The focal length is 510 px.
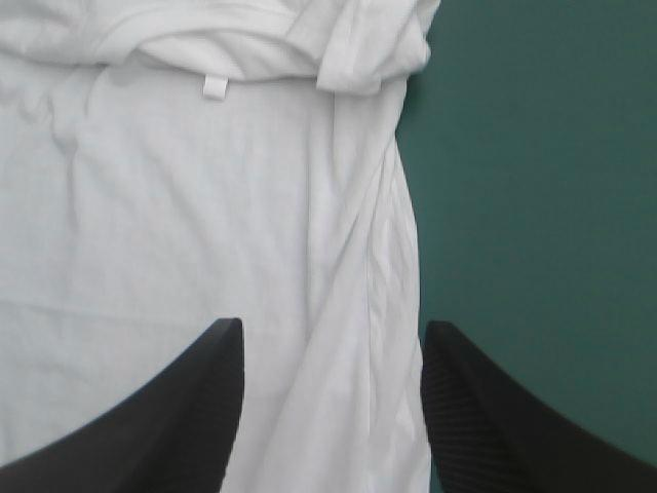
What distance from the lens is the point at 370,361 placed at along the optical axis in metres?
0.33

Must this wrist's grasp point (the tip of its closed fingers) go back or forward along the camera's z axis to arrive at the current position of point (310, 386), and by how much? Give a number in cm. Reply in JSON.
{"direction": "forward", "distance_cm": 20.7}

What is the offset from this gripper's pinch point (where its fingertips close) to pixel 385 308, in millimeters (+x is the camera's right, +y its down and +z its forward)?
(37, 24, 212)

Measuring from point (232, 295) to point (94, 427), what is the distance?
10.69 inches

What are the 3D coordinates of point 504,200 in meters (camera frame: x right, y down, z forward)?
(0.117, -0.015, 0.337)

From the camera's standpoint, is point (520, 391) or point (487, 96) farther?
point (487, 96)

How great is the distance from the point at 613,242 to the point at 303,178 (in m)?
0.21

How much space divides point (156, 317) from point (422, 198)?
0.648 ft

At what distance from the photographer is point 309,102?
1.189 ft

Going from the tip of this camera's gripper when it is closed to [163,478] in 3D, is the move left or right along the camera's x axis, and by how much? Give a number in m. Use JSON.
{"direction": "left", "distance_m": 0.023}

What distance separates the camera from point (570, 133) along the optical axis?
34.0 cm

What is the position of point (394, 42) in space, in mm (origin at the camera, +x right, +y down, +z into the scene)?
(46, -124, 352)

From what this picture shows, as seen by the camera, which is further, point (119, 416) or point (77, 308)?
point (77, 308)

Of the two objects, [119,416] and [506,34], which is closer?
[119,416]

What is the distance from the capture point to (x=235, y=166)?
35.2 centimetres

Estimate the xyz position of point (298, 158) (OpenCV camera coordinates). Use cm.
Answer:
(-2.1, -4.5, 35.6)

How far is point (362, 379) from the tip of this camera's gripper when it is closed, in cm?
21.8

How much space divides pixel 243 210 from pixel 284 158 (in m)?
0.05

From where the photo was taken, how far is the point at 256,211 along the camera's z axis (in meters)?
0.35

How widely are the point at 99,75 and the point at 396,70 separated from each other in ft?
0.71

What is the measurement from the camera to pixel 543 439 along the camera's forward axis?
2.87 inches

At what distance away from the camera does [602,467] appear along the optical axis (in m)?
0.07

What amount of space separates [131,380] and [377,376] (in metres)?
0.16

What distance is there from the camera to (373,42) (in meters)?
0.35

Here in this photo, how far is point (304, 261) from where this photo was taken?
0.34 meters
